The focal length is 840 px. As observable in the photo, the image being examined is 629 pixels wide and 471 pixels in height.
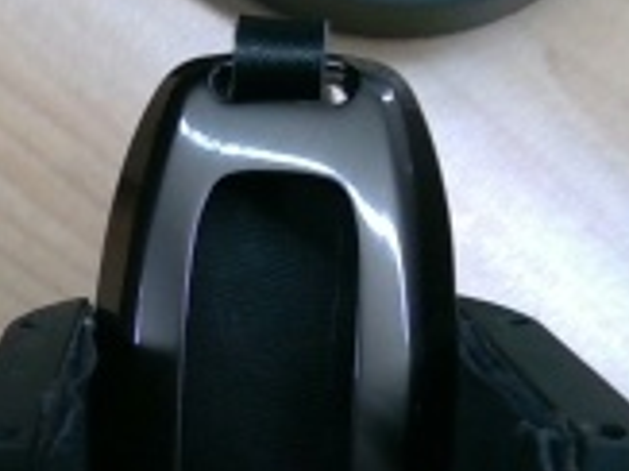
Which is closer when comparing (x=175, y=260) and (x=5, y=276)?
(x=175, y=260)

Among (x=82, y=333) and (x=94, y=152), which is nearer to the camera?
(x=82, y=333)

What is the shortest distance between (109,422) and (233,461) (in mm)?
14

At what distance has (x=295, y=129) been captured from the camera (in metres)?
0.092

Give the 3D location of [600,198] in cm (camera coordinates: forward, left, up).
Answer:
(25.0, -7.8, 0.9)

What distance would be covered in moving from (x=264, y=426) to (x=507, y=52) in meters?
0.187

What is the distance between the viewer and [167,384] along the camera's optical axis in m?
0.088

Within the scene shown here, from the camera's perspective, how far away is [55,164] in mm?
237

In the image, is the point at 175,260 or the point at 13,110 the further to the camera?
the point at 13,110

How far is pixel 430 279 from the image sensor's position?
0.092 metres

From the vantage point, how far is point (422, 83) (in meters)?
0.249

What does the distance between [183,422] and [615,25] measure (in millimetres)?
208

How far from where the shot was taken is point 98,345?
3.62 inches

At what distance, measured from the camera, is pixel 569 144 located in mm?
251

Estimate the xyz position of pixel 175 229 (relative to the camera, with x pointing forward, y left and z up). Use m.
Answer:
(0.089, 0.015, 0.001)

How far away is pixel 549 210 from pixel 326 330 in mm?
172

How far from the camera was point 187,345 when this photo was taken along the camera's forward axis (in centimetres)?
8.8

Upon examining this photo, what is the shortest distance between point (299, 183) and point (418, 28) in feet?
0.538

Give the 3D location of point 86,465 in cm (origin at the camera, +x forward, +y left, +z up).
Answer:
(8.2, 2.3, -2.4)

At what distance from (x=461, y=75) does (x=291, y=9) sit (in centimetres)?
5.1

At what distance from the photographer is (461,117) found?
0.816 ft
